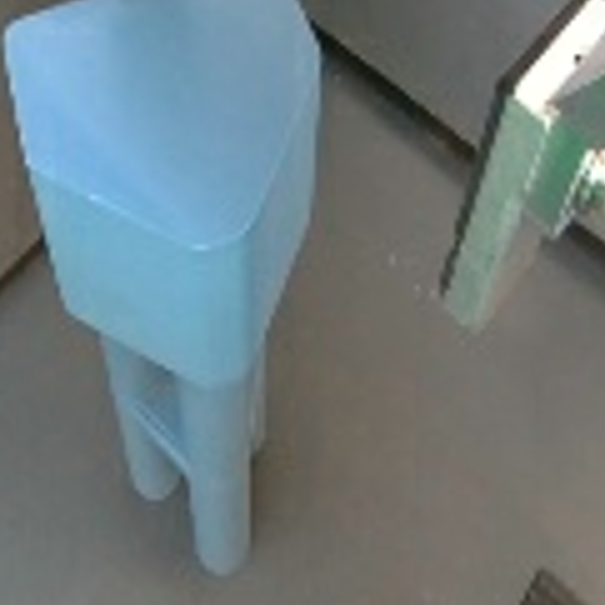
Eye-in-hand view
[request] Camera distance of pixel 372,532?
A: 148 mm B: 280 mm
[reply] B
[request] I want to know how far pixel 172,332 is from pixel 177,362. [millimeters]
[reply] 9 mm
[request] Estimate the camera's range to pixel 177,362.
A: 172 mm B: 295 mm
[reply] A
[request] I need to know if pixel 172,332 is closer than 100 mm to the camera.
A: No B: Yes
[reply] A
[request] depth of pixel 582,272
A: 80 mm B: 163 mm C: 39 mm D: 331 mm
[reply] D
[request] Pixel 582,342 — depth?
A: 967 mm B: 317 mm C: 1687 mm D: 554 mm
[reply] B
[request] Give me the depth of pixel 547,512.
A: 287 mm B: 131 mm C: 27 mm D: 60 mm
[reply] A
